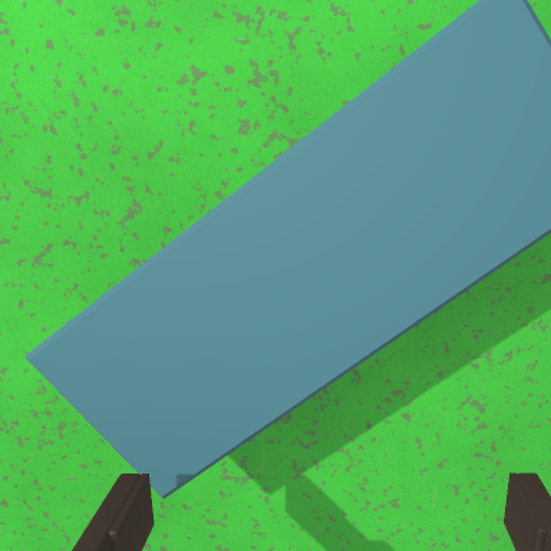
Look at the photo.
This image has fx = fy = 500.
Question: Check whether the end effector's approach axis comes within 30 millimetres of the block. True or false?
Answer: False

Question: how far sideways is point <444, 106> from the tool tip
Answer: Right by 24 millimetres

Question: What's nearer the fingertips, point <7, 102> or point <337, 55>?
Answer: Point <337, 55>

Question: I'd like the distance from the camera to the block.
Answer: 112 millimetres

Question: vertical distance from gripper axis to point <444, 106> (end-effector frame)?
Answer: Up by 87 millimetres

Question: Measured only along the gripper's pointing direction, how far away from the fingertips is point <444, 106>?
Answer: 12 millimetres

